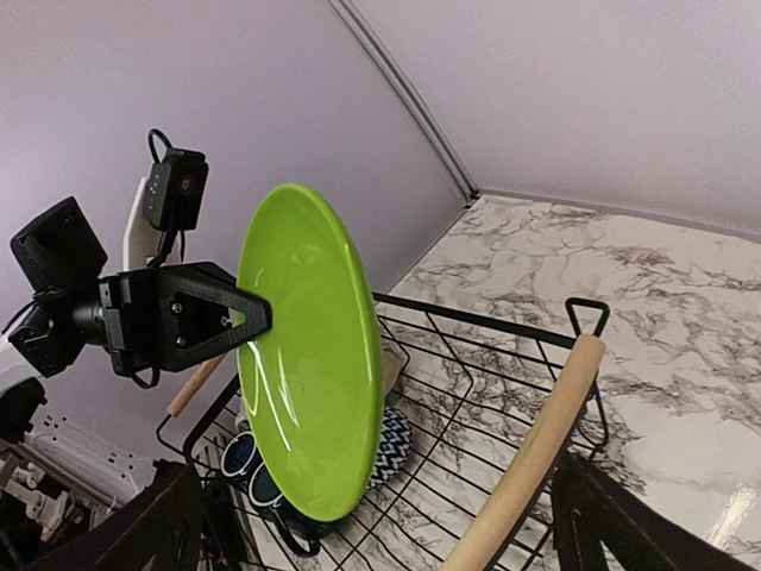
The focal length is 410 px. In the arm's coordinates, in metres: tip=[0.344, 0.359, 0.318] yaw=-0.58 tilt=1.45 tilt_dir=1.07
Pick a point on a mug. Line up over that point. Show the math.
Mug: pixel (268, 500)
Spot straight below the gripper: below the picture
Offset right in the picture ~ -0.262 m
Offset up in the picture ~ 0.141 m
Picture right, in the arm's axes = (cos(yaw), sin(yaw)) = (cos(-0.58), sin(-0.58)) = (0.836, -0.548)
Picture up, in the arm's axes = (-sin(yaw), cos(yaw)) = (0.548, 0.836)
Move = offset right * picture right + offset up * picture up = -0.262 * (0.836, -0.548) + 0.141 * (0.548, 0.836) = (-0.142, 0.261) m
Target = tip + move = (0.344, 0.359) + (-0.142, 0.261) = (0.202, 0.620) m
Distance to move = sqrt((-0.142)**2 + 0.261**2) = 0.297 m
Lined up before moving (within 0.02 m)? 0.297 >= 0.02, so no
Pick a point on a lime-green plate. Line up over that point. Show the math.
Lime-green plate: pixel (310, 374)
Spot straight below the gripper: below the picture
Offset right in the picture ~ -0.052 m
Offset up in the picture ~ 0.087 m
Picture right, in the arm's axes = (cos(yaw), sin(yaw)) = (cos(-0.58), sin(-0.58)) = (0.836, -0.548)
Picture up, in the arm's axes = (-sin(yaw), cos(yaw)) = (0.548, 0.836)
Move = offset right * picture right + offset up * picture up = -0.052 * (0.836, -0.548) + 0.087 * (0.548, 0.836) = (0.004, 0.101) m
Target = tip + move = (0.344, 0.359) + (0.004, 0.101) = (0.348, 0.460) m
Distance to move = sqrt(0.004**2 + 0.101**2) = 0.101 m
Lined up before moving (within 0.02 m)? 0.101 >= 0.02, so no
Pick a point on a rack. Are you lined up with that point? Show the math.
Rack: pixel (471, 391)
Spot straight below the gripper: below the picture
Offset right in the picture ~ -0.050 m
Offset up in the picture ~ 0.271 m
Picture right, in the arm's axes = (cos(yaw), sin(yaw)) = (cos(-0.58), sin(-0.58)) = (0.836, -0.548)
Picture up, in the arm's axes = (-sin(yaw), cos(yaw)) = (0.548, 0.836)
Move = offset right * picture right + offset up * picture up = -0.050 * (0.836, -0.548) + 0.271 * (0.548, 0.836) = (0.107, 0.254) m
Target = tip + move = (0.344, 0.359) + (0.107, 0.254) = (0.451, 0.613) m
Distance to move = sqrt(0.107**2 + 0.254**2) = 0.276 m
Lined up (within 0.02 m)? 0.276 >= 0.02, so no
